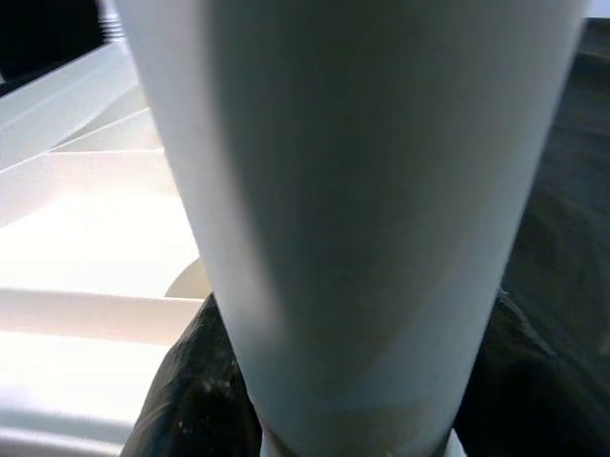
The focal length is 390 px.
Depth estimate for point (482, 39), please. From where the picture was taken, point (482, 39) is about 0.036 m away.
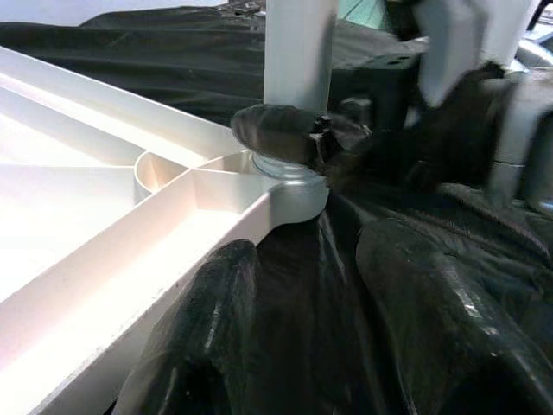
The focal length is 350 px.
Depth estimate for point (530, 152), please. From where the picture was taken, point (530, 152) is about 0.121 m away.
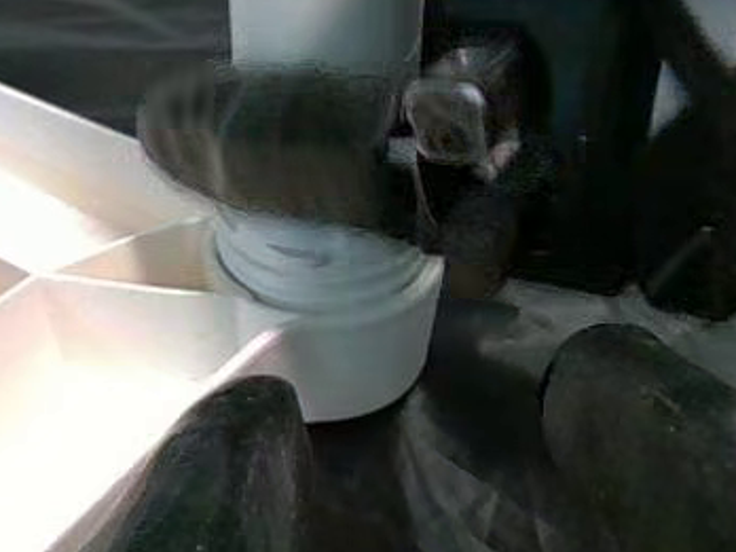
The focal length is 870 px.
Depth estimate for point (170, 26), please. From where the picture was taken, point (170, 26) is about 0.300 m away.
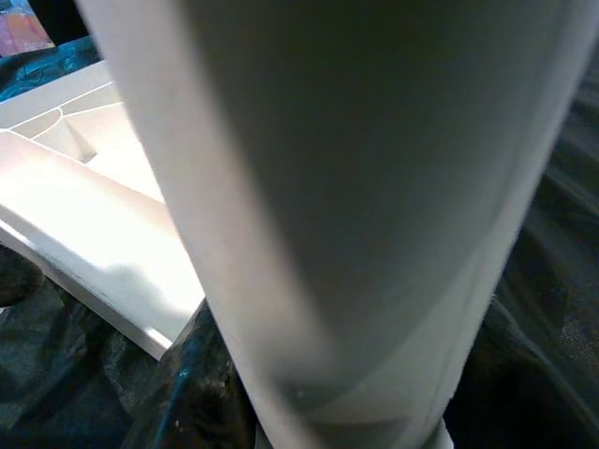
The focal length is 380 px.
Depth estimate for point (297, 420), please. From where the picture was taken, point (297, 420) is about 0.061 m away.
